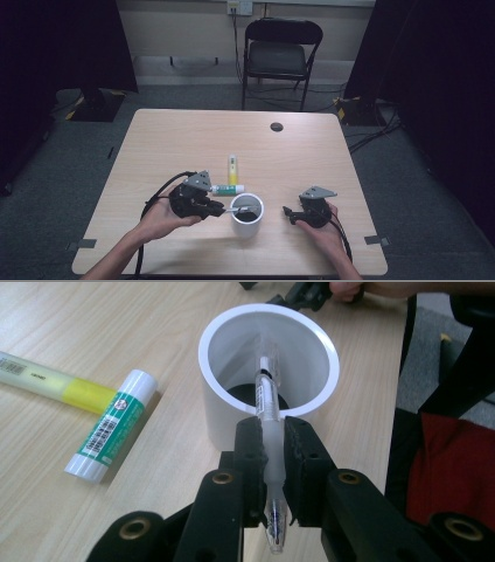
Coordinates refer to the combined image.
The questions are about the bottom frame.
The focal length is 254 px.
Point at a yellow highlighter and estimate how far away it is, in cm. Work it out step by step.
Location: (53, 384)
Edges: (50, 396), (58, 372)
Apparent size = sqrt((58 - 50)^2 + (396 - 372)^2) = 25 px
Physical size ≈ 2.2 cm
Distance = focal length * physical size / apparent size = 254 * 2.2 / 25 = 22.4 cm
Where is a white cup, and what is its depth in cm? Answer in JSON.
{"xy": [216, 409], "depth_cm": 15.7}
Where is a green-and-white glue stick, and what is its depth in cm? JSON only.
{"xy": [110, 424], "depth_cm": 19.4}
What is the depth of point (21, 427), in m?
0.21
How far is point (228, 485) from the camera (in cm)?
6.9
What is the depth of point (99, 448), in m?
0.19
